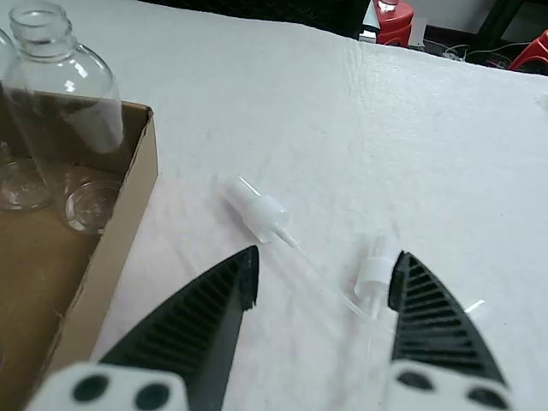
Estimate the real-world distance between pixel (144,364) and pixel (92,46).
About 301 mm
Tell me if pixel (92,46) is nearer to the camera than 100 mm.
No
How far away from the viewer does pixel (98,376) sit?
About 77 mm
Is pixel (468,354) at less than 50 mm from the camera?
No
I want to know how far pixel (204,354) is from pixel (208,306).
About 17 mm
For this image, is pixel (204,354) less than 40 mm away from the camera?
No
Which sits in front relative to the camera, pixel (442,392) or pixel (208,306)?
Pixel (442,392)
